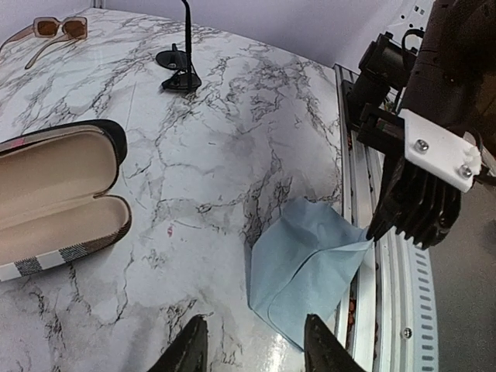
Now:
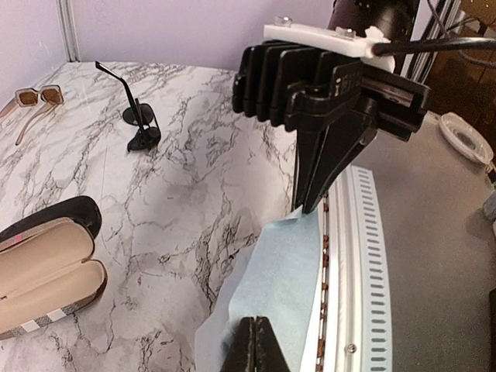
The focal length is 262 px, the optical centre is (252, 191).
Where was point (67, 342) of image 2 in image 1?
[55, 305]
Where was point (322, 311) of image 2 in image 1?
[376, 290]
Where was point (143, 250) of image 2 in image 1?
[177, 195]
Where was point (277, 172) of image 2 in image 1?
[324, 142]
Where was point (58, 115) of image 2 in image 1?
[79, 48]
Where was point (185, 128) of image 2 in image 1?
[226, 82]
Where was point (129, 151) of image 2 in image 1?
[163, 90]
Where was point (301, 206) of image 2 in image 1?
moved
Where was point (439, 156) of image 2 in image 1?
hidden
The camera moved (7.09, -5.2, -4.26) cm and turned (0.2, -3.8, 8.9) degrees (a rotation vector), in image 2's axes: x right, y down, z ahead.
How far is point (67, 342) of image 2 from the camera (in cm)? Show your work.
Same point in image 1: (55, 305)
Lens distortion: too large to triangulate
Estimated depth ≈ 18.3 cm
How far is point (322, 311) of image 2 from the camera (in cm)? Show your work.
Same point in image 1: (376, 290)
Lens distortion: too large to triangulate
Estimated depth ≈ 24.9 cm
